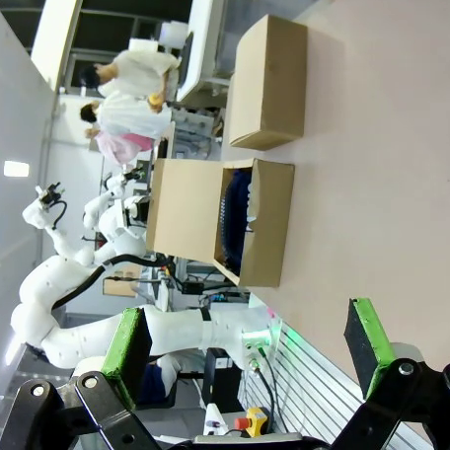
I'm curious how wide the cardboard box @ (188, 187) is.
0.232 meters.
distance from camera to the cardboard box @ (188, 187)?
0.912 meters.
